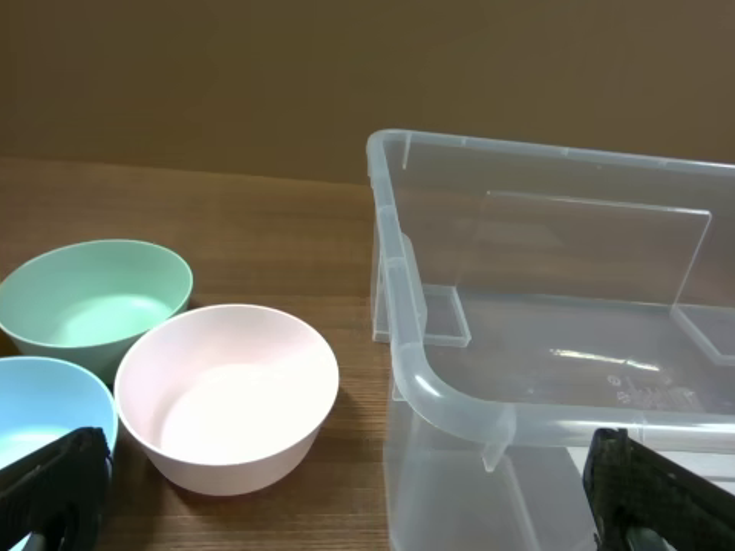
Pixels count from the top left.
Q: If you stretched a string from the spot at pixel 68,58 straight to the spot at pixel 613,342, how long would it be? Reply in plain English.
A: About 606 mm, straight-line.
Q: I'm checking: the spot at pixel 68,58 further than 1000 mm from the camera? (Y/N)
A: N
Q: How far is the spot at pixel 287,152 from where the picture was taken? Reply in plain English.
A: I'd say 591 mm.
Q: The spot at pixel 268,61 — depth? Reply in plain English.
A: About 535 mm from the camera.
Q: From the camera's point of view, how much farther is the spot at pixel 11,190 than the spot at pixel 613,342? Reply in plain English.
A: I'd say 97 mm.
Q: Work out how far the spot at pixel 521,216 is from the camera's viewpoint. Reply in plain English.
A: Estimated at 403 mm.
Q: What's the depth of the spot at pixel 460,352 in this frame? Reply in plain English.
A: Roughly 373 mm from the viewpoint.
